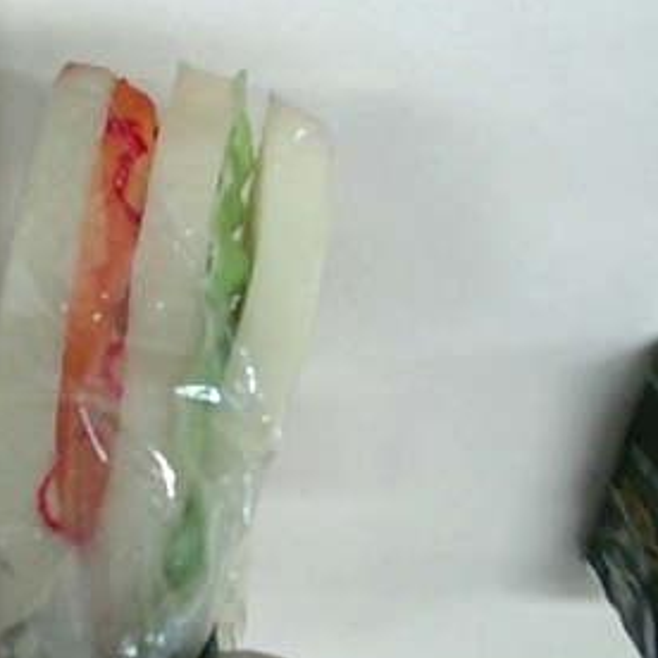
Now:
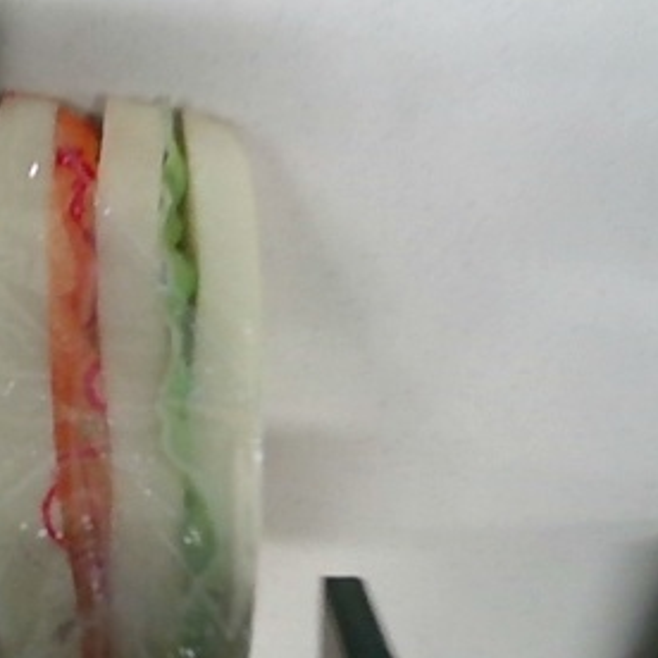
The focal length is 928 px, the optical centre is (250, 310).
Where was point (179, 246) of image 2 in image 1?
moved
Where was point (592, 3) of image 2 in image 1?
out of view
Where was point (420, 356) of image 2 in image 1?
[372, 197]
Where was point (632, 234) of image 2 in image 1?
[554, 74]
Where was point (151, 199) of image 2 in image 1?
moved
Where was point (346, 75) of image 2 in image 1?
out of view
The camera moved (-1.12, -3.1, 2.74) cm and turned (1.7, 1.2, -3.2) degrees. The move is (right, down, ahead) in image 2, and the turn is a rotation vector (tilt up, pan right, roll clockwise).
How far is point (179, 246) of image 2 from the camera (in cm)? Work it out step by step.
Match in image 1: it moved, so can't triangulate
Depth by eye ~ 16.3 cm
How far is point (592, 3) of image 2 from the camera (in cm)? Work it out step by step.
Match in image 1: out of view, so can't triangulate
Depth by eye ~ 18.9 cm
